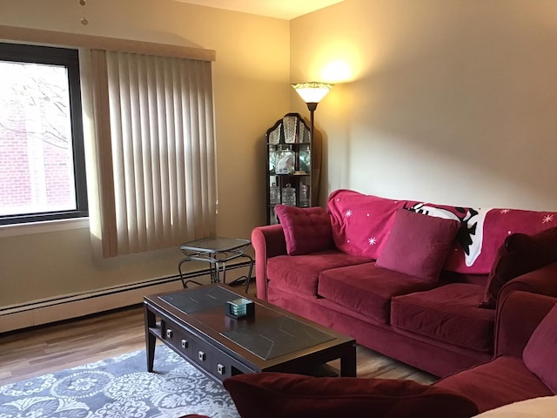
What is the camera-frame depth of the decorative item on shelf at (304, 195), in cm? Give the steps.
Edge pixels: (304, 184), (304, 206)
True size across the view ≈ 20.1 cm
Size in the image = 206 - 184 = 22 px
Focal length ≈ 510 px
Distance = focal length × true size / size in the image = 510 × 20.1 / 22 = 466.0 cm
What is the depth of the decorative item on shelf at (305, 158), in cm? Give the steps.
Edge pixels: (305, 145), (305, 172)
True size across the view ≈ 23.9 cm
Size in the image = 172 - 145 = 27 px
Distance = focal length × true size / size in the image = 510 × 23.9 / 27 = 451.4 cm
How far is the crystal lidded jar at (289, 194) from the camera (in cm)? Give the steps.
Edge pixels: (288, 182), (289, 205)
True size across the view ≈ 20.4 cm
Size in the image = √((289 - 288)² + (205 - 182)²) = 23 px
Distance = focal length × true size / size in the image = 510 × 20.4 / 23 = 452.3 cm
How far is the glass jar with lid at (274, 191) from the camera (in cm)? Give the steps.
Edge pixels: (275, 181), (275, 204)
True size across the view ≈ 20.7 cm
Size in the image = 204 - 181 = 23 px
Distance = focal length × true size / size in the image = 510 × 20.7 / 23 = 459.0 cm
